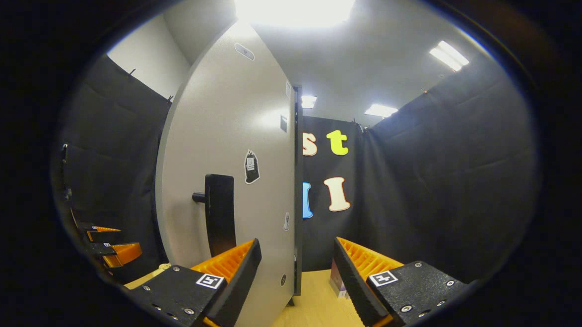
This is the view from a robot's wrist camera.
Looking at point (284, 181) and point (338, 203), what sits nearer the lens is point (284, 181).
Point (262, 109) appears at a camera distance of 26.9 centimeters.
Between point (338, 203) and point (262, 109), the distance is 103.3 centimeters.
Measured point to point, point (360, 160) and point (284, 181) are 116.3 centimeters apart.
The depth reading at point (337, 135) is 145.9 centimeters.
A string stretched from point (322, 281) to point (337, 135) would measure 136.2 centimeters.
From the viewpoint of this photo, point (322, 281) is 58.0 centimeters away.
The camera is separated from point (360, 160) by 131.6 centimeters.
